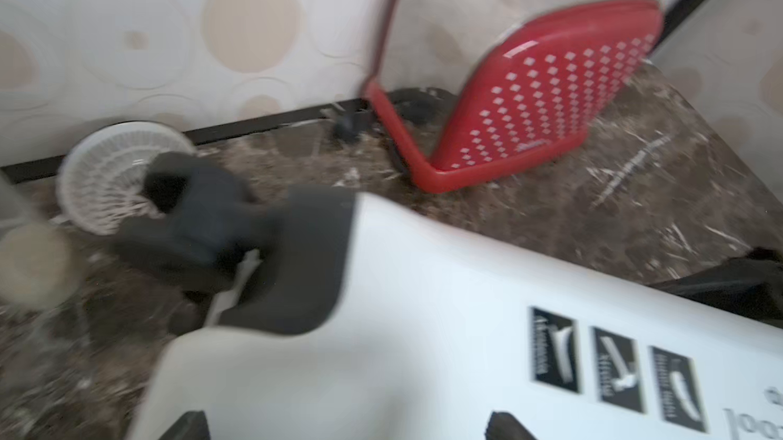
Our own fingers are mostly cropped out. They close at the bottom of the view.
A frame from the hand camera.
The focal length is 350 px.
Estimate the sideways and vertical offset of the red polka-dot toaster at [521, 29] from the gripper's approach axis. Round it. Move 14 cm right and 9 cm up.
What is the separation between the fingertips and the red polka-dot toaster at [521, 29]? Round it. I'd put it at 32 cm.
